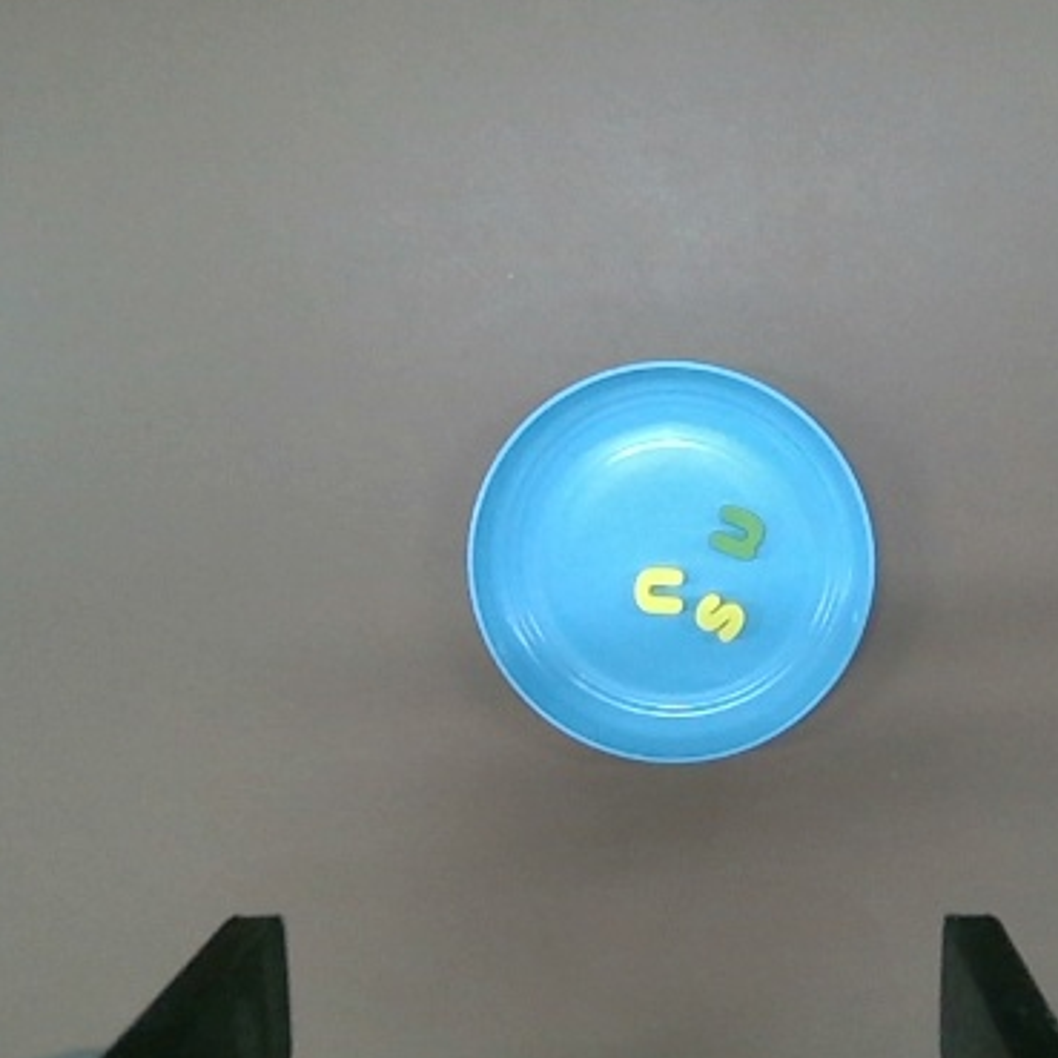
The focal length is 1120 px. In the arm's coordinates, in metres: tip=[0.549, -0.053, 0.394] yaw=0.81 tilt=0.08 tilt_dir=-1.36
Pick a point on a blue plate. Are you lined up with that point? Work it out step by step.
Blue plate: pixel (669, 534)
Spot straight below the gripper: (702, 525)
Gap right in the picture ~ -0.016 m
Gap up in the picture ~ -0.005 m
Picture right, in the arm's axes = (cos(yaw), sin(yaw)) = (cos(0.81), sin(0.81)) = (0.689, 0.724)
Picture up, in the arm's axes = (-sin(yaw), cos(yaw)) = (-0.724, 0.689)
Move = gap right * picture right + gap up * picture up = -0.016 * (0.689, 0.724) + (-0.005) * (-0.724, 0.689) = (-0.007, -0.015) m
New position = tip + move = (0.549, -0.053) + (-0.007, -0.015) = (0.542, -0.068) m
Length of the move = sqrt((-0.007)**2 + (-0.015)**2) = 0.017 m
Lined up (within 0.02 m)? 0.017 < 0.02, so yes
